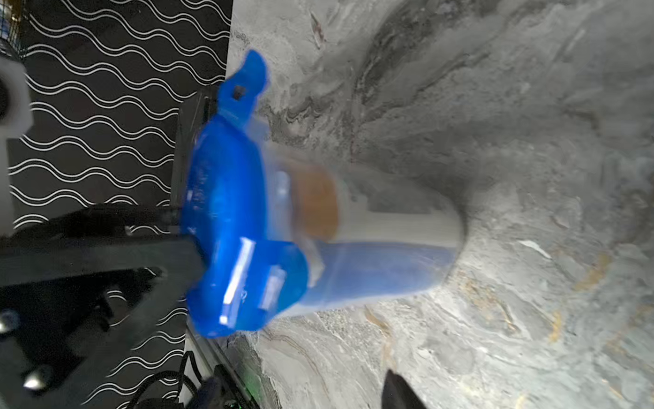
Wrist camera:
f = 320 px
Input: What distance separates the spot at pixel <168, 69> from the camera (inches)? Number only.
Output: 22.2
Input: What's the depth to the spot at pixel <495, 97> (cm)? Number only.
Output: 19.0
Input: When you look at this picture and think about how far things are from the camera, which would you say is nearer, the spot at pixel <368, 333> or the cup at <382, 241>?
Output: cup at <382, 241>
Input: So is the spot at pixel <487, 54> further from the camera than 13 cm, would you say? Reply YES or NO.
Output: YES
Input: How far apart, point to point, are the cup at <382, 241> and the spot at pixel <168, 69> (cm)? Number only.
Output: 57.9
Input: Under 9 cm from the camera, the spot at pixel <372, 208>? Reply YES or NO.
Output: NO
